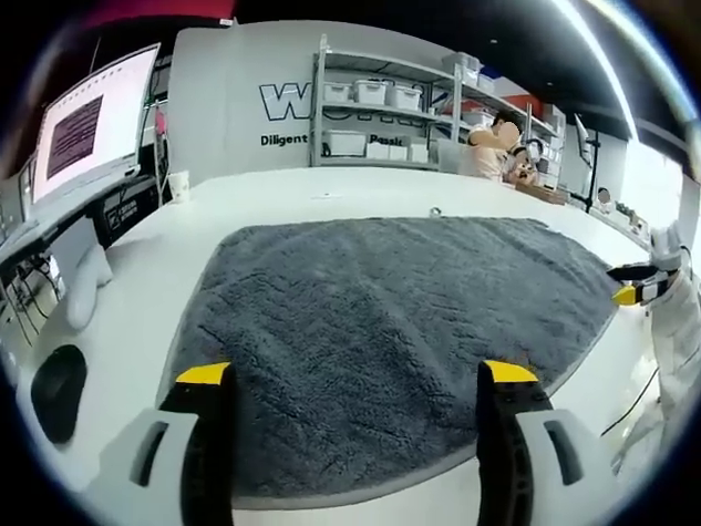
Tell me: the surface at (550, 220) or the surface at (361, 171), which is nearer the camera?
The surface at (550, 220)
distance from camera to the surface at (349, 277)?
~22.2 centimeters
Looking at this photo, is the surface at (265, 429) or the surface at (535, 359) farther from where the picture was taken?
The surface at (535, 359)
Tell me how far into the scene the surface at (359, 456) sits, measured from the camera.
~8.4 centimeters
